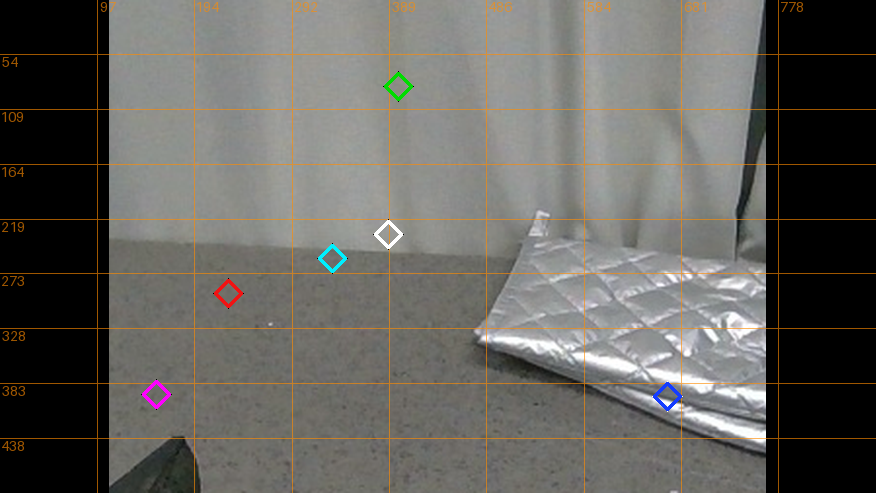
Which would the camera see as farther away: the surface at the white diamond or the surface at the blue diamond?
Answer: surface at the white diamond
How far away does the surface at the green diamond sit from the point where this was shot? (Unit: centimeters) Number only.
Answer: 59.6
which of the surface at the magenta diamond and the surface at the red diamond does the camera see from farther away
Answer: surface at the red diamond
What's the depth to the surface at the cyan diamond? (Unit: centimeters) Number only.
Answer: 65.3
